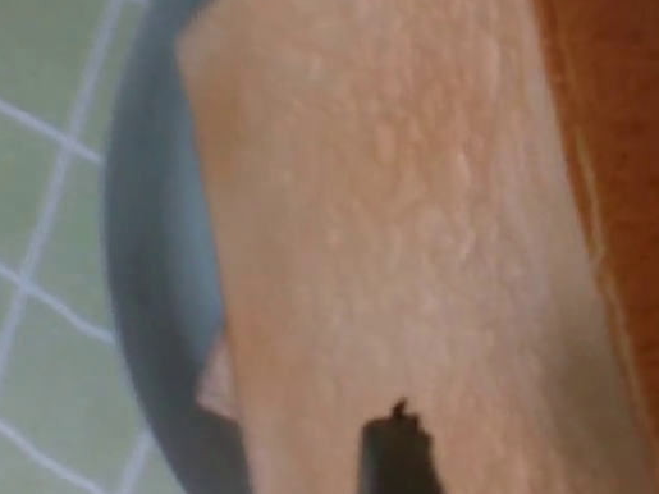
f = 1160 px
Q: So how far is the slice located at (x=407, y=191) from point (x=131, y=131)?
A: roughly 12.9cm
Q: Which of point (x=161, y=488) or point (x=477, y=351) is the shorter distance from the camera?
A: point (x=477, y=351)
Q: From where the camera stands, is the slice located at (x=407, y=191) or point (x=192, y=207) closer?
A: the slice located at (x=407, y=191)
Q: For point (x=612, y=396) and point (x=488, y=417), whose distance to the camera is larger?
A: point (x=488, y=417)
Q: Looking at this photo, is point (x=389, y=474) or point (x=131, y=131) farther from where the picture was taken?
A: point (x=131, y=131)
